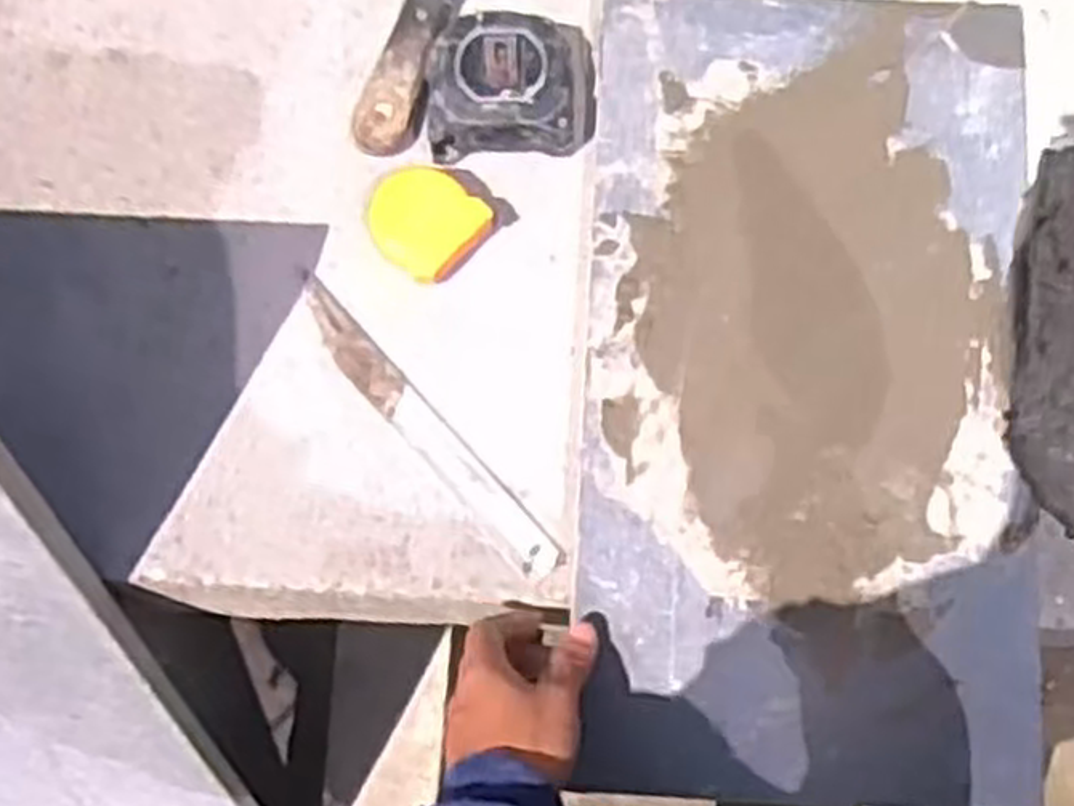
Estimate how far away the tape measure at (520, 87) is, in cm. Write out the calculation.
Opposite edges: (426, 87), (595, 87)
Physical size ~ 10.2 cm
Apparent size = 595 - 426 = 169 px
Focal length ~ 1210 px
Distance = focal length * physical size / apparent size = 1210 * 10.2 / 169 = 73.0 cm
